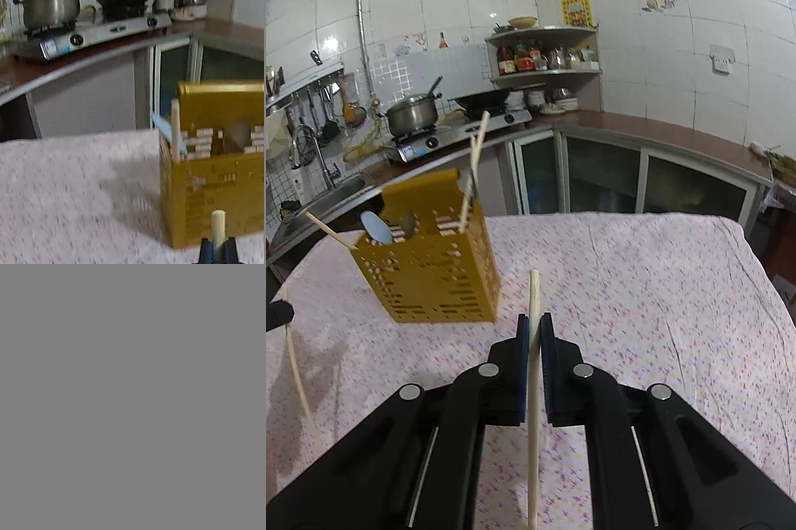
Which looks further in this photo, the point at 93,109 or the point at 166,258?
the point at 93,109

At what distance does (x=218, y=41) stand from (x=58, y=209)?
116.7cm

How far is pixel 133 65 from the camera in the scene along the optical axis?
1.223m

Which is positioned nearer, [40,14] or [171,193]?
[171,193]

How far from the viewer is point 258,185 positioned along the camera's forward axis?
0.236 meters

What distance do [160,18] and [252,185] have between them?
1165 mm

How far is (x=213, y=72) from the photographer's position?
136.8 centimetres

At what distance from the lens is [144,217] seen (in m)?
0.321

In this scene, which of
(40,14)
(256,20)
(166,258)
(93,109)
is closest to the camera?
(166,258)

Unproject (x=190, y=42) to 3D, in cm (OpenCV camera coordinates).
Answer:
(28.1, -48.5, 133.5)

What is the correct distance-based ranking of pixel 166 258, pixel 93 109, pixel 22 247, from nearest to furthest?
pixel 166 258
pixel 22 247
pixel 93 109

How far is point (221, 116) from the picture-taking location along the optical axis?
0.280 metres

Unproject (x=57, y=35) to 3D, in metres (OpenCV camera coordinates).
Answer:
(-0.300, -0.361, 0.923)

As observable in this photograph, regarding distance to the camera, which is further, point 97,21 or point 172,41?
point 172,41

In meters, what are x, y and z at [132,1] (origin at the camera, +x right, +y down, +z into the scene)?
(-0.043, -0.637, 1.193)

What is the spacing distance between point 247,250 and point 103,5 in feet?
4.170

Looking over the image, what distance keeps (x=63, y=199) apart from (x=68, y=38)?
72.0cm

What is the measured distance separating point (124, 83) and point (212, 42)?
489 mm

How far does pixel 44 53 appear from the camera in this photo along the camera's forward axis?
2.834ft

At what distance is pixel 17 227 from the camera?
1.067 feet

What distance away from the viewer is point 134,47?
3.505 ft

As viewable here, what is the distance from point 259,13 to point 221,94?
5.311 ft

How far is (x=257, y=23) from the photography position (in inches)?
60.60
